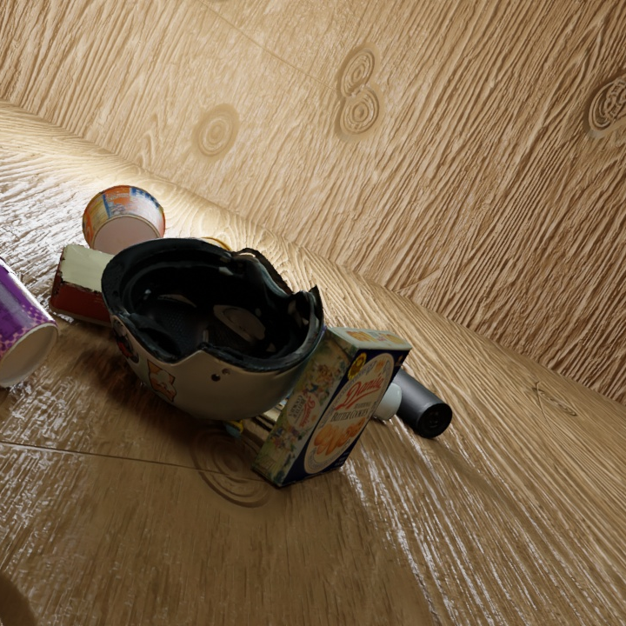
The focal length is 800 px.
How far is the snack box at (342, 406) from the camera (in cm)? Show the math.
Edges: (373, 329), (283, 486)
True size ≈ 20.8 cm
Apparent size = √((373 - 283)² + (486 - 329)²) = 181 px
Distance = focal length · true size / apparent size = 800 · 20.8 / 181 = 91.9 cm
